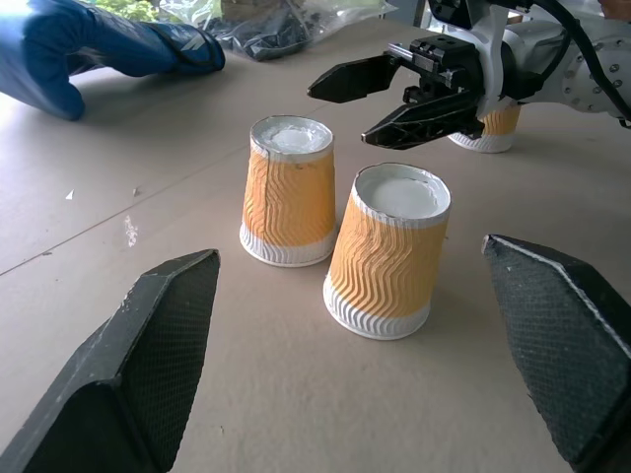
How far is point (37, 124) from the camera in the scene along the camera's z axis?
1.342 ft

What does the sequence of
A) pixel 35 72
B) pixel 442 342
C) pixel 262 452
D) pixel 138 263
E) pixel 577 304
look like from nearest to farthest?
pixel 577 304 → pixel 262 452 → pixel 442 342 → pixel 138 263 → pixel 35 72

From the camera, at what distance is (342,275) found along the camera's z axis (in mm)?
226

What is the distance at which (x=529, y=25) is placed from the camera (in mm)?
279

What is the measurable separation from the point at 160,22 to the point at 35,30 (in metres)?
0.184

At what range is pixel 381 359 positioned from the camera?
0.741 ft

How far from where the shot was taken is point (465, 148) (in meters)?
0.420

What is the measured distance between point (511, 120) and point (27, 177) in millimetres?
471

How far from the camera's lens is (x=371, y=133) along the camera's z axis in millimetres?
249

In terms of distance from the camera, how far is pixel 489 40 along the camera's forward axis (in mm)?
250

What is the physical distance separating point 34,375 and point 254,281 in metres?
0.134

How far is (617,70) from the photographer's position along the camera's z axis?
271mm

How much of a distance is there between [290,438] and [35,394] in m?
0.136

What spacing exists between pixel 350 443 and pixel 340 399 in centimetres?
2.3

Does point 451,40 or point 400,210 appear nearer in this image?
point 400,210

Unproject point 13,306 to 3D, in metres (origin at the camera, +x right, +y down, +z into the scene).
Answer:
(-0.191, 0.042, 0.242)

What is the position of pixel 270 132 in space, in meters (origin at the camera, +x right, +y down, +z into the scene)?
(-0.029, -0.070, 0.250)

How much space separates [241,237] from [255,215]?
3.6 cm

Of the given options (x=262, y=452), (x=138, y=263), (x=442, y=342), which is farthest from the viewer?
(x=138, y=263)

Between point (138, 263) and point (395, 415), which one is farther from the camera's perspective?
point (138, 263)

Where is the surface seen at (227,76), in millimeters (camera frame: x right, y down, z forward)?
(-125, -231, 543)

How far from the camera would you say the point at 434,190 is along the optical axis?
21.3cm

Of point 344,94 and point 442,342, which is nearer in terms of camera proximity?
point 442,342
